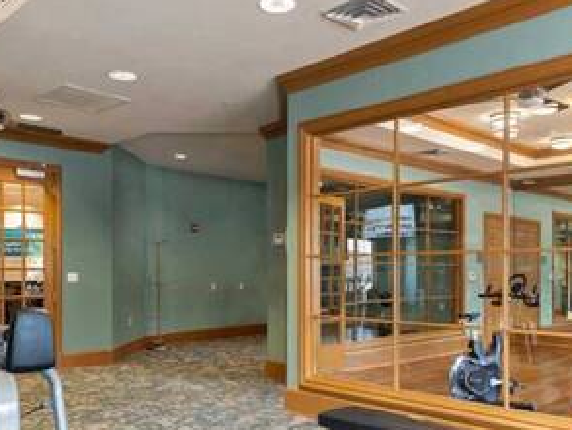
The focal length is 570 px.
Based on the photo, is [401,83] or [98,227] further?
[98,227]

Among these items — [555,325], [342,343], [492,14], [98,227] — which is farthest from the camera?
[555,325]

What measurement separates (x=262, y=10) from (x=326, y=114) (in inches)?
48.0

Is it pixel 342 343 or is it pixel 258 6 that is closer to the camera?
pixel 258 6

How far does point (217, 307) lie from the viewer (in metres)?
9.71

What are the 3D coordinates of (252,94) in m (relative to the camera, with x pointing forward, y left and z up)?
(5.44, 0.30, 1.09)

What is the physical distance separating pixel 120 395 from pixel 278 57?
3404 mm

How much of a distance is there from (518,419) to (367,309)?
369 cm

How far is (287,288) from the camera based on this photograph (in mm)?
4998

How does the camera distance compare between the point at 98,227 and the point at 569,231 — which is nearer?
the point at 98,227

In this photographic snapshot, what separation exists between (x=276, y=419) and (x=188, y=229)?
5.35 meters

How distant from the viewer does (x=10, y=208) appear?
22.1ft

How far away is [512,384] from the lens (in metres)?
4.37

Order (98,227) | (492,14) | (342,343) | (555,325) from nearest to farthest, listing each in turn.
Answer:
(492,14) < (342,343) < (98,227) < (555,325)

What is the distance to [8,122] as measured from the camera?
630 centimetres

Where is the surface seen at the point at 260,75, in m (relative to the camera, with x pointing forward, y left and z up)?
(4.92, 0.21, 1.15)

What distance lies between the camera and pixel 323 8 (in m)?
3.70

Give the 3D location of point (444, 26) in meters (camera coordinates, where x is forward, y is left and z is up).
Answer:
(3.87, -1.05, 1.22)

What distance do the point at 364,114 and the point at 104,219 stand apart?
4.29m

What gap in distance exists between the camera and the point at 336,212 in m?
6.42

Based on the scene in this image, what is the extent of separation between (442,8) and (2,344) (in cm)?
317

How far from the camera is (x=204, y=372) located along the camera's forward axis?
6.55 metres

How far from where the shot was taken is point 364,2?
363 centimetres
